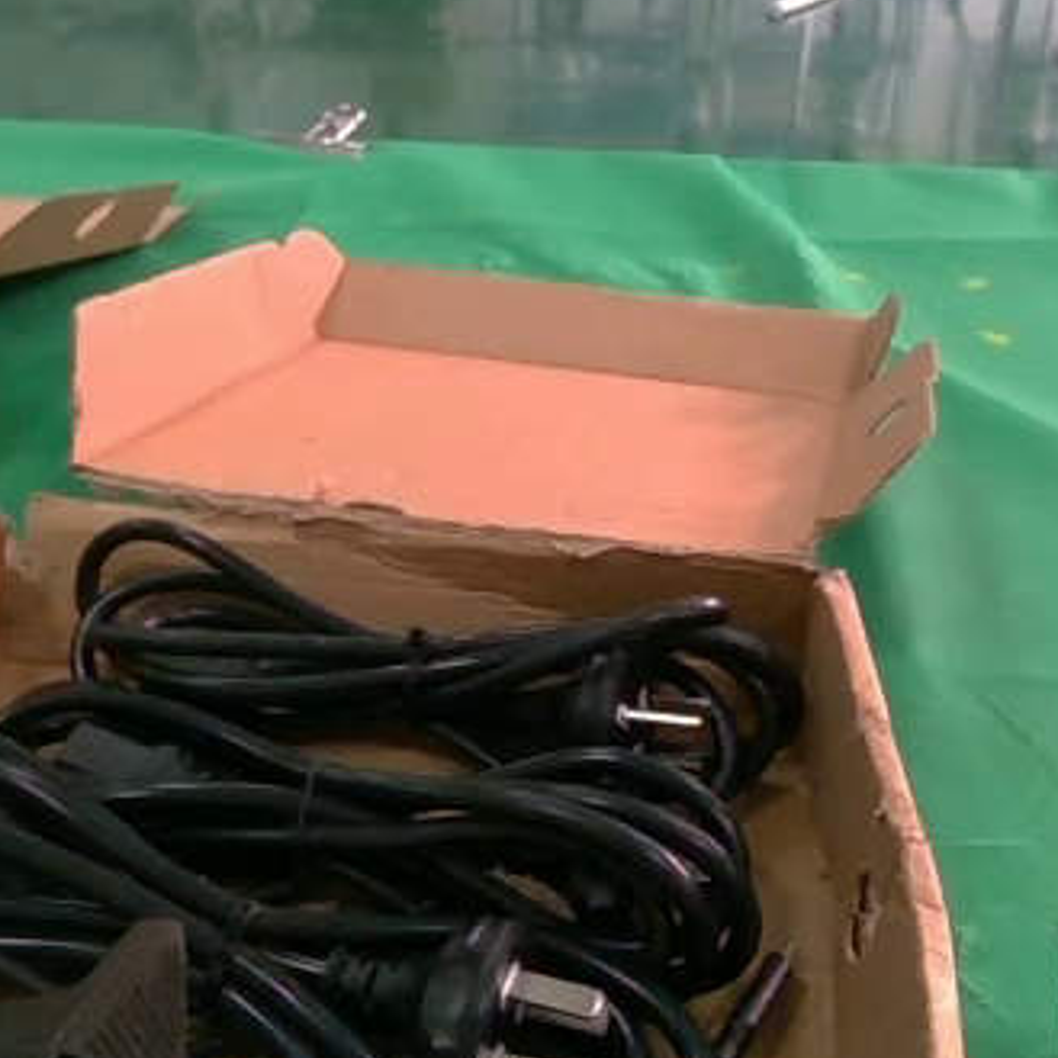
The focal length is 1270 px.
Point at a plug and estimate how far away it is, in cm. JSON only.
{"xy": [458, 1001], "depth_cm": 22.9}
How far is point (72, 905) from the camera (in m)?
0.256
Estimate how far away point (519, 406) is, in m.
0.472
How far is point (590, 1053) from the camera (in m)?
0.248
